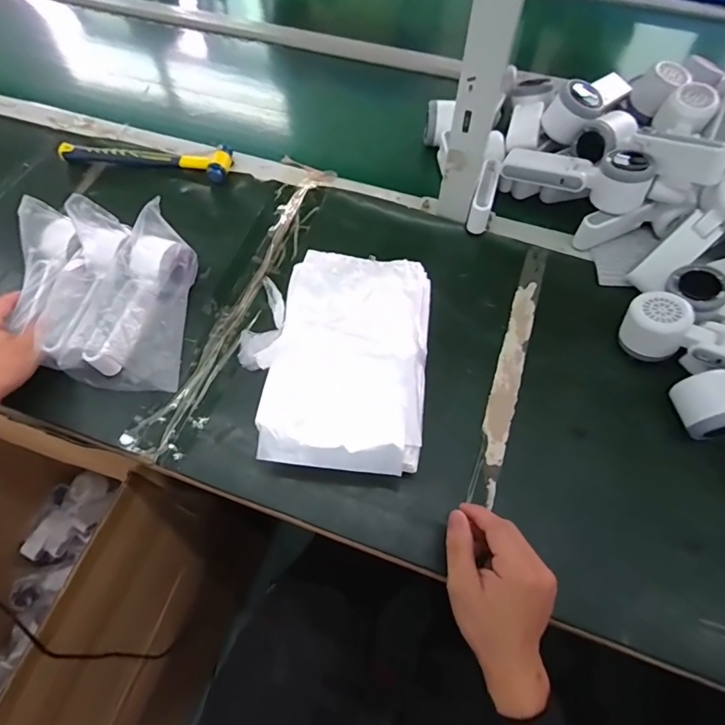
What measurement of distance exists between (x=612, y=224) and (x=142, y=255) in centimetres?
54.7

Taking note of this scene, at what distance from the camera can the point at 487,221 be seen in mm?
571

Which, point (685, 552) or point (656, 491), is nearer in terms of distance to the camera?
point (685, 552)

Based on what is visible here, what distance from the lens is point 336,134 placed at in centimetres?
175.5

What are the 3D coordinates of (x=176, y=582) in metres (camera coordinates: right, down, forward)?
(-0.273, 0.323, 0.667)

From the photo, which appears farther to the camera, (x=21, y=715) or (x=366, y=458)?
(x=21, y=715)

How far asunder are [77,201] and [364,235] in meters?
0.32

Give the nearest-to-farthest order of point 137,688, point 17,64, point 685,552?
point 685,552 → point 137,688 → point 17,64

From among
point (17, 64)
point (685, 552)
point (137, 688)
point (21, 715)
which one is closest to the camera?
point (685, 552)

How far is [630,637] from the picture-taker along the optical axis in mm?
450

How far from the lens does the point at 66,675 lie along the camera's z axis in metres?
0.51

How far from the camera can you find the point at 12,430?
1.997 ft

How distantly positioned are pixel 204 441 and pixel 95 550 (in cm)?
20.2

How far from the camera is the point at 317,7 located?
5.155 ft

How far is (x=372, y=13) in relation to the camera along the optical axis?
1.54 m

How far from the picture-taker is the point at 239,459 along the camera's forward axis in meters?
0.45

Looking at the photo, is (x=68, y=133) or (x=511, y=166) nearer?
(x=511, y=166)

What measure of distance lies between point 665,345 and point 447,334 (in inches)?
8.66

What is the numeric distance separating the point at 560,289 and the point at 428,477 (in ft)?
0.95

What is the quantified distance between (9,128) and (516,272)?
0.77 metres

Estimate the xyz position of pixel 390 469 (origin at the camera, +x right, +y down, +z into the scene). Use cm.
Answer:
(2.5, 9.5, 40.3)

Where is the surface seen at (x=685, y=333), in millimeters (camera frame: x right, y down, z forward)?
(326, -29, 456)

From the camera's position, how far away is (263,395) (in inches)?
16.91
